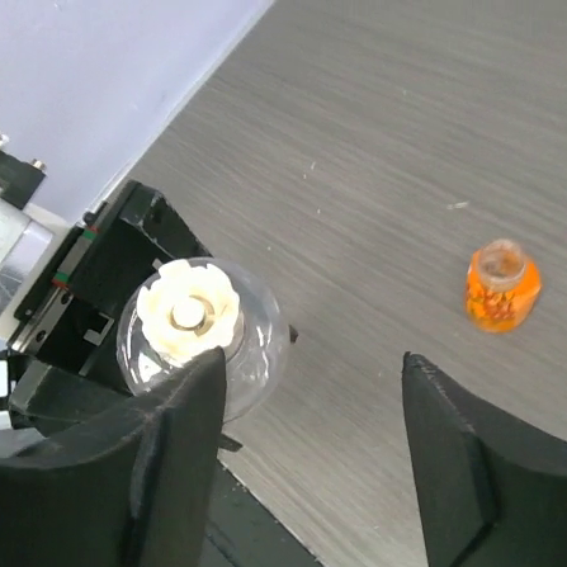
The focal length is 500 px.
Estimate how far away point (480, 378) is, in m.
0.47
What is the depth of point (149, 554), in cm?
8.3
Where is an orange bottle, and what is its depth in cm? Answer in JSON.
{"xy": [502, 288], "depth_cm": 39.8}
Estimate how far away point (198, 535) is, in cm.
11.6
